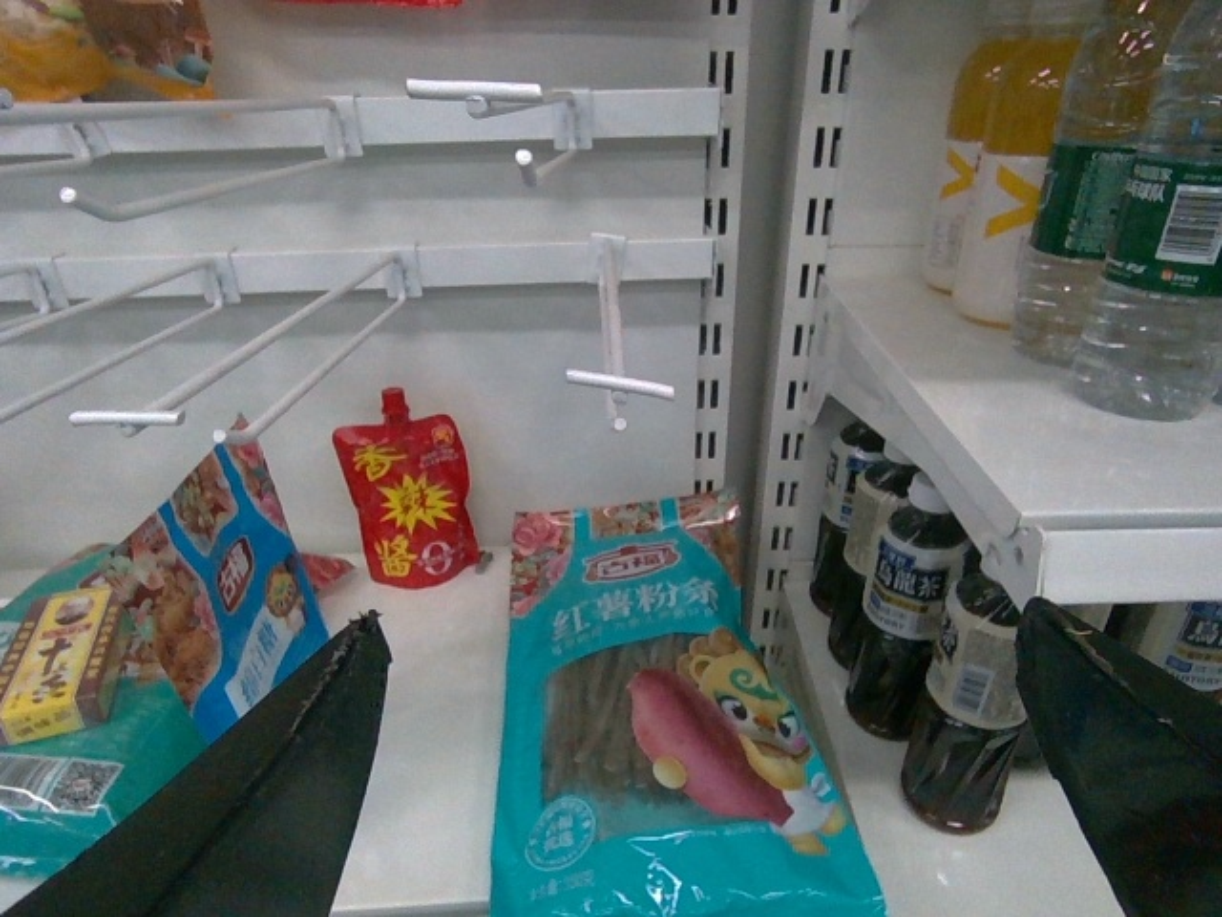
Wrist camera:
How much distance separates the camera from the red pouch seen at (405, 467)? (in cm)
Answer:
60.3 centimeters
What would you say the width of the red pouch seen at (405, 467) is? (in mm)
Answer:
92 millimeters
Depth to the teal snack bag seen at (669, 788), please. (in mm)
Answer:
420 millimeters
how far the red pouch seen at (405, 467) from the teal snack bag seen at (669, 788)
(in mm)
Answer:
323 millimeters
